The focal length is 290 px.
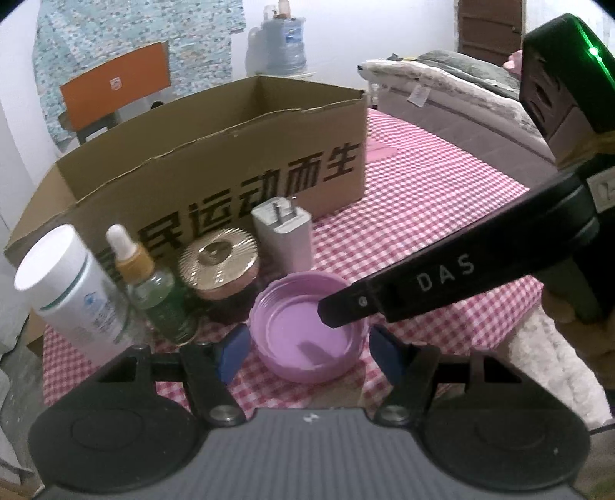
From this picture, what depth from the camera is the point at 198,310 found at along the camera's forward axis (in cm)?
17.9

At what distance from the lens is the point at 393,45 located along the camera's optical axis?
1739mm

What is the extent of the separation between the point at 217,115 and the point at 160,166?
0.749 feet

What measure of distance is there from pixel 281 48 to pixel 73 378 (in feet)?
5.729

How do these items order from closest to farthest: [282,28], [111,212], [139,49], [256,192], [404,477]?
[404,477] → [111,212] → [256,192] → [139,49] → [282,28]

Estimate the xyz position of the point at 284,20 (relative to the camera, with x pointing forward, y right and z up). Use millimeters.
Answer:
(1171, -144, 1351)

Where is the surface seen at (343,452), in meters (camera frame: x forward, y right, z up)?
(0.047, 0.006, -0.036)

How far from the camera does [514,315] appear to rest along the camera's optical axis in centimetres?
18.1

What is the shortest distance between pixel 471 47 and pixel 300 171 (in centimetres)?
303.7

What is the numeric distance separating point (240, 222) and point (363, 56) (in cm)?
218.5

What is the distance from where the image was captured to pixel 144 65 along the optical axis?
755 mm

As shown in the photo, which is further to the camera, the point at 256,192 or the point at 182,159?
the point at 256,192

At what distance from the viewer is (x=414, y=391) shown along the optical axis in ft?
0.231

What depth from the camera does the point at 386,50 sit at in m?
1.749

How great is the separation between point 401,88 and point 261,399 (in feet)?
2.496

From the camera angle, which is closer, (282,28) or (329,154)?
(329,154)

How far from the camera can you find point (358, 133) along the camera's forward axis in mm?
212

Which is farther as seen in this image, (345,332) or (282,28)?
(282,28)

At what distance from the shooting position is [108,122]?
0.806 metres

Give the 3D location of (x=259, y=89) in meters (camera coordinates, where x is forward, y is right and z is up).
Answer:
(0.329, -0.067, 0.232)

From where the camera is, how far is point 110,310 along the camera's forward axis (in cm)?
13.1

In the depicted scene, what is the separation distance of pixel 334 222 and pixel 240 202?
3.51 inches

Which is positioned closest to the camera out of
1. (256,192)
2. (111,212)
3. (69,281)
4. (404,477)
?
(404,477)
